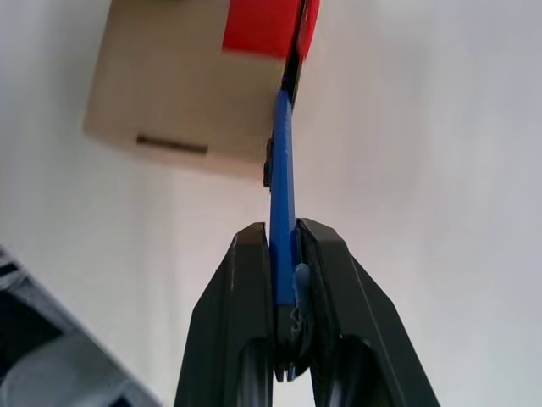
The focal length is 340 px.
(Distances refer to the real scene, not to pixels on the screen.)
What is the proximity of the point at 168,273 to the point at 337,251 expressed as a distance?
0.150m

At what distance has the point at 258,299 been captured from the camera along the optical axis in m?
0.061

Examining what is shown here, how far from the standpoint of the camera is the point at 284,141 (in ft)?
0.330

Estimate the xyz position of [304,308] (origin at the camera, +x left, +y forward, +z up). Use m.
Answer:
(-0.007, 0.066, -0.021)

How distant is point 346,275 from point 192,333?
0.031 m

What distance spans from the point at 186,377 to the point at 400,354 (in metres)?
0.036

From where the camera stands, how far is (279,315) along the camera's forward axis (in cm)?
6.4

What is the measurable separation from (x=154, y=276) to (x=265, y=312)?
160 mm

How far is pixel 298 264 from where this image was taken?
7.3 centimetres

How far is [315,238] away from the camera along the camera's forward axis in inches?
2.98

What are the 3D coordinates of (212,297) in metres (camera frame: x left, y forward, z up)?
(0.011, 0.064, -0.018)

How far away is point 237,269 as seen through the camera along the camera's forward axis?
67 mm

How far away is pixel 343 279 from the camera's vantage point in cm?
6.5

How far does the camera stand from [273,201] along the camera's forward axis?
89mm

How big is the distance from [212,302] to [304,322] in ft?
0.060

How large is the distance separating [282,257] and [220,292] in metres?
0.017

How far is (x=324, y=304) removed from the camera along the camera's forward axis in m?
0.061

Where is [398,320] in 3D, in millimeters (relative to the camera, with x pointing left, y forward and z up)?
(-24, 61, -22)
